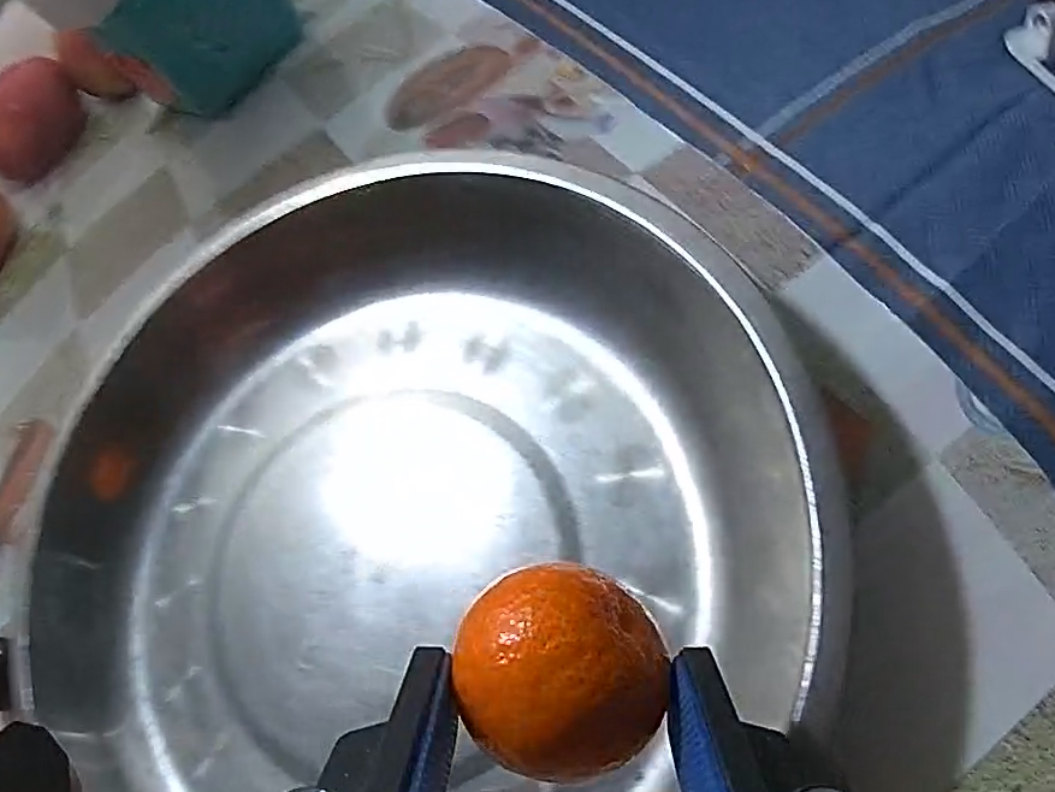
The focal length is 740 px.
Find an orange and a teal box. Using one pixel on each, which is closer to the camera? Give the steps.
Orange: pixel (561, 671), depth ~ 10.6 cm
Teal box: pixel (207, 18), depth ~ 24.7 cm
Comparison: 10.6 < 24.7
Answer: orange
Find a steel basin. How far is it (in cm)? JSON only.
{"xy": [421, 377], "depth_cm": 20.6}
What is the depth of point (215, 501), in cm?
21.3
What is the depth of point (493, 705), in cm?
10.8
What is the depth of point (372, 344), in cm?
21.4
